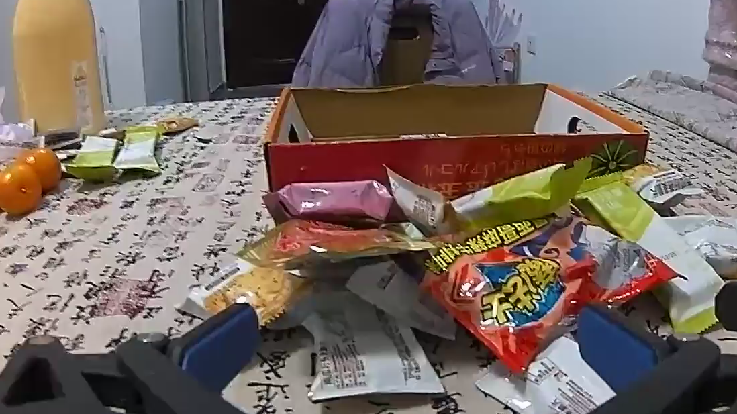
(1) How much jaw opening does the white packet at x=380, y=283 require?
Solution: 22 mm.
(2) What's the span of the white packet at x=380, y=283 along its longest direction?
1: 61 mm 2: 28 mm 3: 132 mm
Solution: 1
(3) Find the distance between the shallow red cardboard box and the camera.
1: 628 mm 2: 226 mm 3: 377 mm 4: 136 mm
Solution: 3
